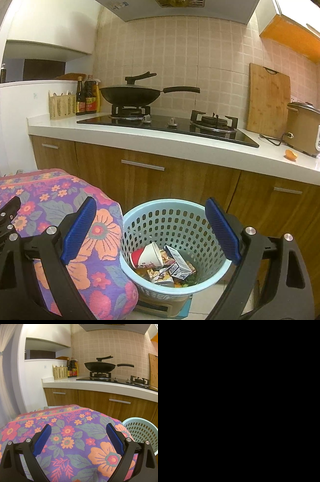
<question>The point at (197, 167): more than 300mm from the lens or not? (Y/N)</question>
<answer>Y</answer>
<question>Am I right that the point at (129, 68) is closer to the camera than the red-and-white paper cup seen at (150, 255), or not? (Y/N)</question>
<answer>N</answer>
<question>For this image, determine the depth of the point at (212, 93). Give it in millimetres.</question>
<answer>approximately 842mm</answer>
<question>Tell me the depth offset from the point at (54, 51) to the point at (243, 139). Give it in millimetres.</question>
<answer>approximately -192mm</answer>
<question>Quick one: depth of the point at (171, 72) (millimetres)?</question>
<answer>approximately 862mm</answer>
